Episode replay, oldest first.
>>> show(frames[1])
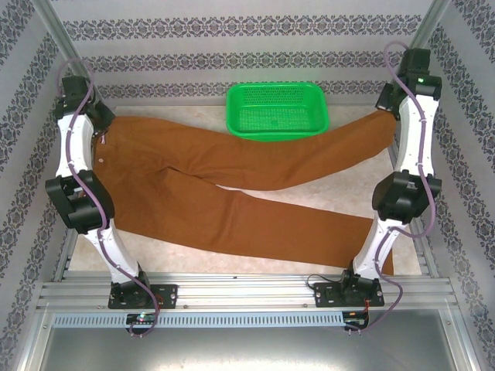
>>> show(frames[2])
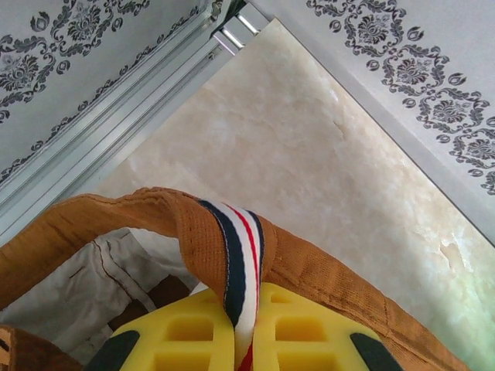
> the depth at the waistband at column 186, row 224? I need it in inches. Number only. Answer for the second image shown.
2.9
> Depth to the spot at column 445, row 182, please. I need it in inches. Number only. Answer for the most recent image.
15.3
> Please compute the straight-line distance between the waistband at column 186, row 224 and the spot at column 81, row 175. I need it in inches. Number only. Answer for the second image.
9.8
